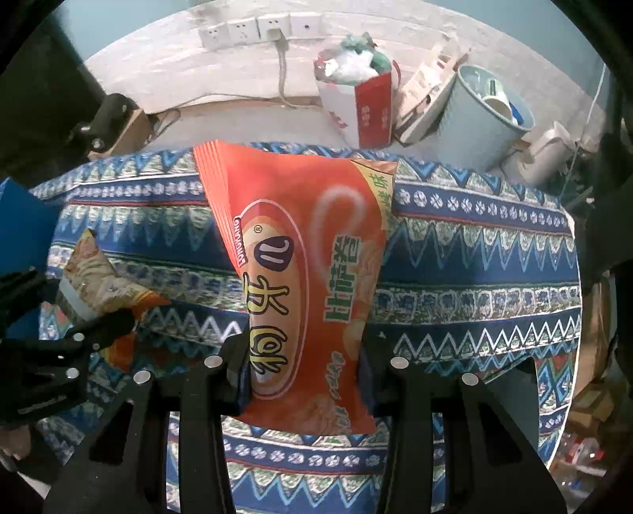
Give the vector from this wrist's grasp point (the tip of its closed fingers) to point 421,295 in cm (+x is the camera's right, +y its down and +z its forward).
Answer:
(8.6, -0.7, 3.8)

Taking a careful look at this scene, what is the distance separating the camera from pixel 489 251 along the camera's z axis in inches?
6.41

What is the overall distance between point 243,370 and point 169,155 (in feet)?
0.66

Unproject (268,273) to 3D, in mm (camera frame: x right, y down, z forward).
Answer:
(-14, 6, 87)

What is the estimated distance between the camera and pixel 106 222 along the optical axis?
188 mm

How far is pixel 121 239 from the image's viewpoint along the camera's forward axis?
18.6 cm

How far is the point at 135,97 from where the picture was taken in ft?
2.01

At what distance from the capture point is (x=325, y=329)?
3.51 inches

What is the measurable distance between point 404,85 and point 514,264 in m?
0.60

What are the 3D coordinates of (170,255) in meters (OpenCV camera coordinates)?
(-0.114, 0.000, 0.183)

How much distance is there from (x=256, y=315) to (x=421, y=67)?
0.70 m

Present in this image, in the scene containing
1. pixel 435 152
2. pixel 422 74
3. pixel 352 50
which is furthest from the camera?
pixel 435 152

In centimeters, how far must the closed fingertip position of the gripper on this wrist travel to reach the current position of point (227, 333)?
7.6

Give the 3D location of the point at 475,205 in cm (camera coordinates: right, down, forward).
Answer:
(14.0, -4.2, 16.3)

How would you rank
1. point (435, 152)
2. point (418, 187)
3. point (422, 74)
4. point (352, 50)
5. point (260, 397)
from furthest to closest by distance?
point (435, 152)
point (422, 74)
point (352, 50)
point (418, 187)
point (260, 397)

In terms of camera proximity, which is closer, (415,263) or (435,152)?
(415,263)

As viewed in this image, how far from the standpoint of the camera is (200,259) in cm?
18.2

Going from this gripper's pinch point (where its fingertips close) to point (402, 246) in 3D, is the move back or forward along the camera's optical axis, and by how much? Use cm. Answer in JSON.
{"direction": "forward", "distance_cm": 4.2}

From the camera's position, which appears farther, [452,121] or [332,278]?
[452,121]

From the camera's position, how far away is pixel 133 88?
571 mm

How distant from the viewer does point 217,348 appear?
16.8 centimetres

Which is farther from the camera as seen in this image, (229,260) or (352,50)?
(352,50)

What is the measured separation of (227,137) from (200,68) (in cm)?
26.7

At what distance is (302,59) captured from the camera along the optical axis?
0.53 metres

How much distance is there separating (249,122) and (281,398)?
2.627ft

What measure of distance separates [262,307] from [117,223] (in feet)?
0.67

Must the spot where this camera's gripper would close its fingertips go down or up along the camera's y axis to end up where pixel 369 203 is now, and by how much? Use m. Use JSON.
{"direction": "up", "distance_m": 0.058}
